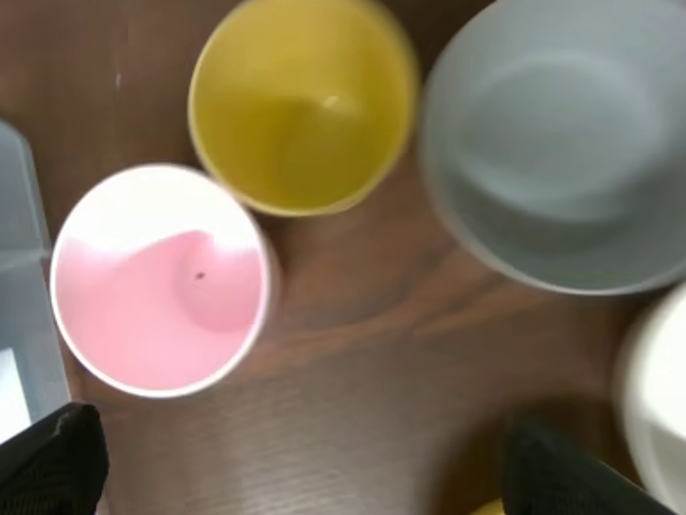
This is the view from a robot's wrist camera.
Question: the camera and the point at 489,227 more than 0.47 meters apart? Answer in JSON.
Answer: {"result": false}

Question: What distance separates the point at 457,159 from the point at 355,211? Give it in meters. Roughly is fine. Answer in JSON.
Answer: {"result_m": 0.05}

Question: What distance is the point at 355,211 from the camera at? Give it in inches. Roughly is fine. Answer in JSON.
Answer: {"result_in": 11}

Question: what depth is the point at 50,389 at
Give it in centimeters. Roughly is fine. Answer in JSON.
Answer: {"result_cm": 27}

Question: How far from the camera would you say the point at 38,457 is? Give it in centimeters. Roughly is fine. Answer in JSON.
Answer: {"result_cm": 7}

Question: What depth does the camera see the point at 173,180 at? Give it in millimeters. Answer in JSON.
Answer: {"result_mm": 195}

